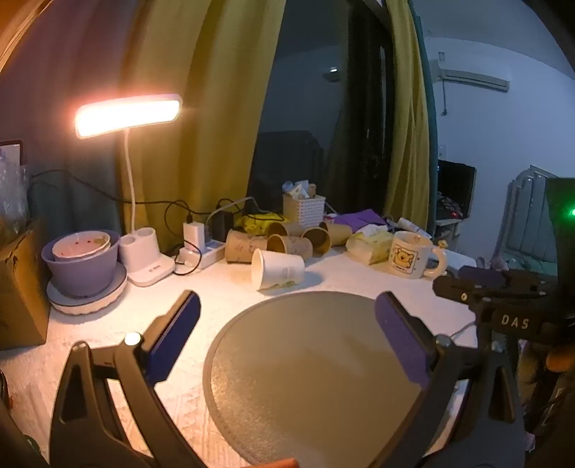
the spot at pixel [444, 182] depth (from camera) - 152.9 cm
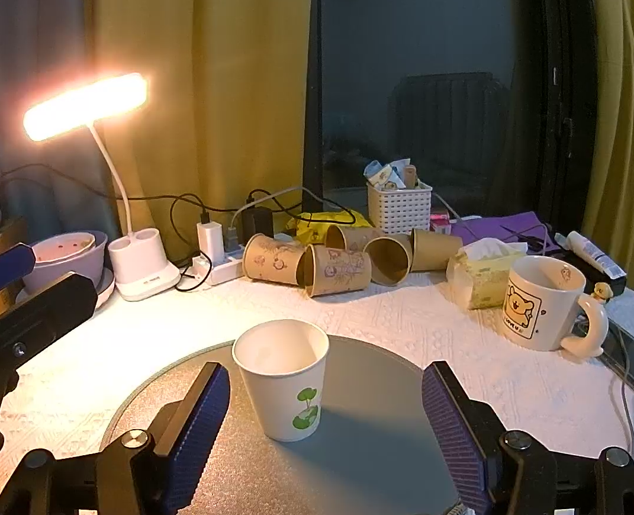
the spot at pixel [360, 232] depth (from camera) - 57.4 cm
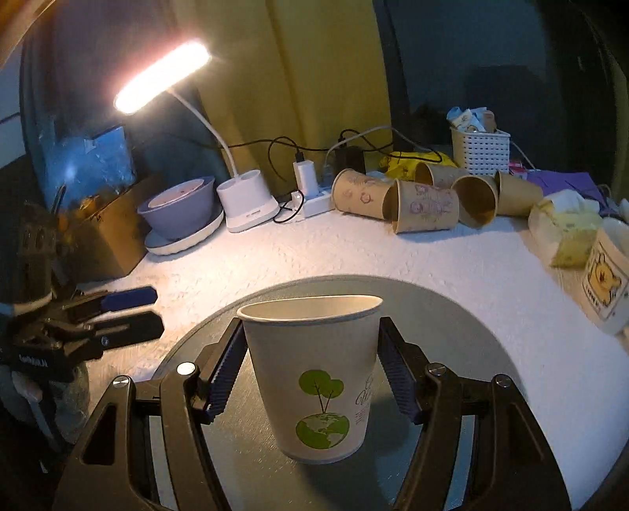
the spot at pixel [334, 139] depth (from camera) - 40.1 cm
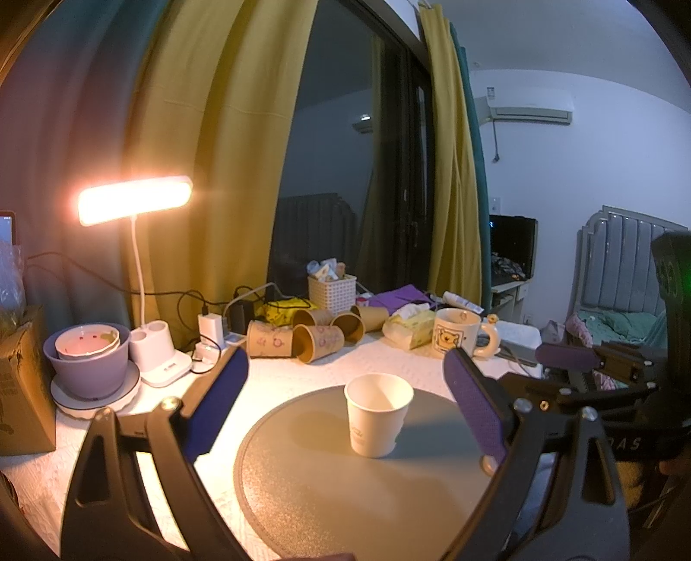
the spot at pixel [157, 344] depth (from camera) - 36.5 cm
